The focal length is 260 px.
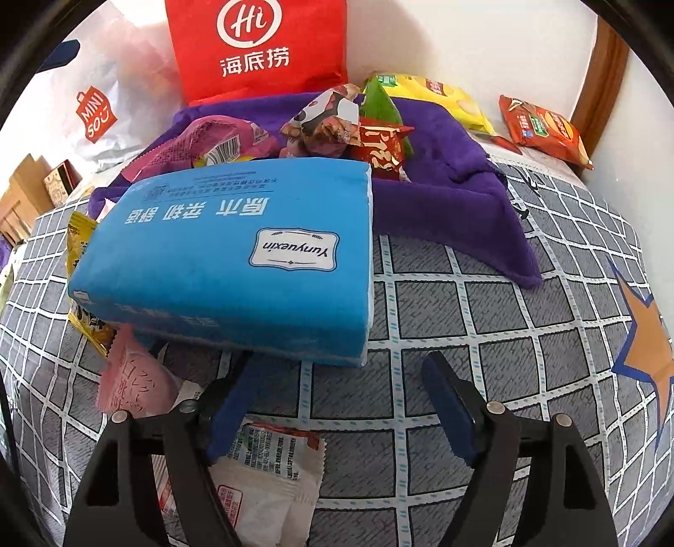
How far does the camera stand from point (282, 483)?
8.5cm

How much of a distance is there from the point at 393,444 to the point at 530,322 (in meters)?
0.104

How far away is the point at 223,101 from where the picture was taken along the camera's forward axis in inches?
9.93

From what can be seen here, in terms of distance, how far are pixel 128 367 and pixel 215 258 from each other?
0.280 feet

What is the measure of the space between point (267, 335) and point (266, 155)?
0.537 feet

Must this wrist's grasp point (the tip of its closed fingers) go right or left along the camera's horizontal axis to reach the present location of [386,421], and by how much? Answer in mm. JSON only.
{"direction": "right", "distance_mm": 18}

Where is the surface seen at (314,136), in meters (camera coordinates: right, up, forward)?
(-0.018, 0.092, 0.140)

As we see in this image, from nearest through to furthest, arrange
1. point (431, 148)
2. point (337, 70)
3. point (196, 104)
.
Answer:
point (431, 148), point (337, 70), point (196, 104)

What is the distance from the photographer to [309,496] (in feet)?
0.270

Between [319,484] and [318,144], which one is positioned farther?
[318,144]

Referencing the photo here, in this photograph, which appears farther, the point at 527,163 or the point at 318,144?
the point at 527,163

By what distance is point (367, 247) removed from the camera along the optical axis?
0.082m

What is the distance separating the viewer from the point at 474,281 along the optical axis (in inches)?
5.53

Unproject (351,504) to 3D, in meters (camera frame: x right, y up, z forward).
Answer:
(0.004, -0.092, 0.081)

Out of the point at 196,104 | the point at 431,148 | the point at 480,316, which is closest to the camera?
the point at 480,316

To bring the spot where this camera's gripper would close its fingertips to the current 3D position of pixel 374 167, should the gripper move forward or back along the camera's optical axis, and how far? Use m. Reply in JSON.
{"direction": "forward", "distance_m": 0.043}

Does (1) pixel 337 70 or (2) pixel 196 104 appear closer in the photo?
(1) pixel 337 70

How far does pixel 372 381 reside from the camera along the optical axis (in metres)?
0.111

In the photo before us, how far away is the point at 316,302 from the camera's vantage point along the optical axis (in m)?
0.072

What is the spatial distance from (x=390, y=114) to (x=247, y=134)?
11.8cm

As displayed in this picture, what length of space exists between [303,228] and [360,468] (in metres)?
0.099

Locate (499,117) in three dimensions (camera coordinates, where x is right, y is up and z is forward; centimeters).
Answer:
(28.5, 30.7, 33.2)

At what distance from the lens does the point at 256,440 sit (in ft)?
0.311

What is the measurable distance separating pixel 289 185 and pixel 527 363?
14.6cm

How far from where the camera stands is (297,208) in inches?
3.47

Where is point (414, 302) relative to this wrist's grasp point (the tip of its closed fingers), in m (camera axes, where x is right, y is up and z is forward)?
(0.037, 0.028, 0.005)

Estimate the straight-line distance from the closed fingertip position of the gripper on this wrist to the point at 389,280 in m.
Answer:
0.048
